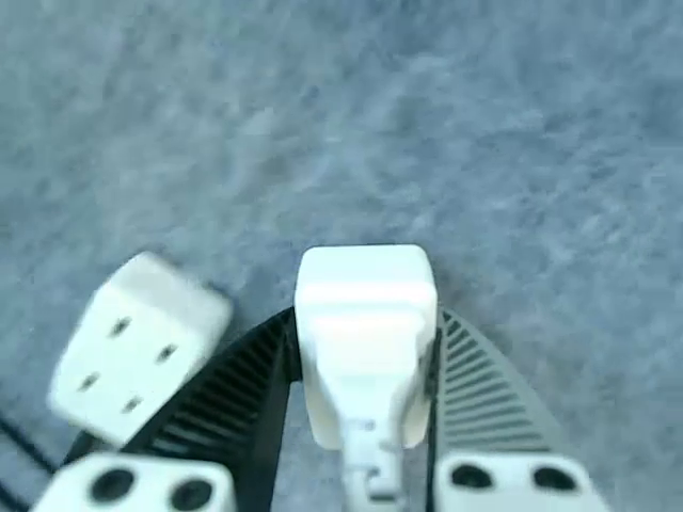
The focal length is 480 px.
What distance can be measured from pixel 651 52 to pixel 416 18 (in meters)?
0.051

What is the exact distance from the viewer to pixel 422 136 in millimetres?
115

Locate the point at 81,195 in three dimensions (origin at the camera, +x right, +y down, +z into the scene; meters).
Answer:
(-0.070, -0.017, 0.132)

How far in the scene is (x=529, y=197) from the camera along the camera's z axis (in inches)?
4.55

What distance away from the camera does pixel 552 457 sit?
0.260 ft

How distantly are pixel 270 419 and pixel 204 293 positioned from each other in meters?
0.047

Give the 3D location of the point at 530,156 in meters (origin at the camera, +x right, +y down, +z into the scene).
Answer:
(0.044, -0.024, 0.113)

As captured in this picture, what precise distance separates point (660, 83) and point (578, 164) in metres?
0.023

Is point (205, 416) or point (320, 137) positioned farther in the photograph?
point (320, 137)

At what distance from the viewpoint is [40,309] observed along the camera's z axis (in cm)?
14.4

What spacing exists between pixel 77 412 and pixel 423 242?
10.4cm

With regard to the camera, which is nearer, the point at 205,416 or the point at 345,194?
the point at 205,416

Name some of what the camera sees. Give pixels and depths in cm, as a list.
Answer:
- white outlet socket (133,346): 12.4 cm
- white plug (365,332): 10.7 cm

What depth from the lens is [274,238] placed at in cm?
12.8

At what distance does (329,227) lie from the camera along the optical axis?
0.124m

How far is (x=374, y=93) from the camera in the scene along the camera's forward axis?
11.3 centimetres

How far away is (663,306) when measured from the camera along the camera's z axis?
0.390 feet
